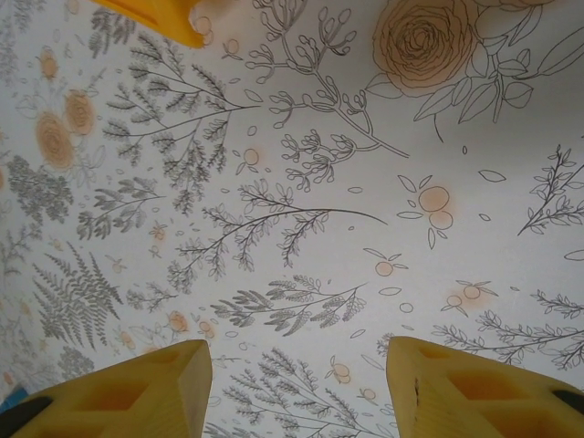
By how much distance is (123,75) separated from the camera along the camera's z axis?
0.212 meters

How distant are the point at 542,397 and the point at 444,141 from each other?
108 mm

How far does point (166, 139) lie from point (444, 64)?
0.155 metres

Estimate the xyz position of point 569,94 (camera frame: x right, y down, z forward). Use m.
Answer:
(0.097, -0.044, 0.124)

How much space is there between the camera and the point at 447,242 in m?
0.159

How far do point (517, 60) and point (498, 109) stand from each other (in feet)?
0.058

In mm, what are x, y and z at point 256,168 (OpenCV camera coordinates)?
(-20, -27, 191)

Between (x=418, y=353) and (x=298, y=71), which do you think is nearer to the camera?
(x=418, y=353)

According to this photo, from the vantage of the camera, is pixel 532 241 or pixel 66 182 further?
pixel 66 182

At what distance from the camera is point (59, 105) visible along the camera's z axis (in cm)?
24.7

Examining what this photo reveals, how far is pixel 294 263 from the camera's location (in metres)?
0.199

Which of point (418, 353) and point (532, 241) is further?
point (532, 241)

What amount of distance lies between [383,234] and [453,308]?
0.155 ft

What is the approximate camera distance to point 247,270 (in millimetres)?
217

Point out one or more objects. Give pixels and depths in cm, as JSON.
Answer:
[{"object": "orange-yellow bin", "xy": [161, 19], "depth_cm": 14.5}]

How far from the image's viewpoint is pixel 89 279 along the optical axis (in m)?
0.298

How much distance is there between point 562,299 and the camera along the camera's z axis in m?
0.145

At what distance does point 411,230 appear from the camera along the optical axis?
0.164m
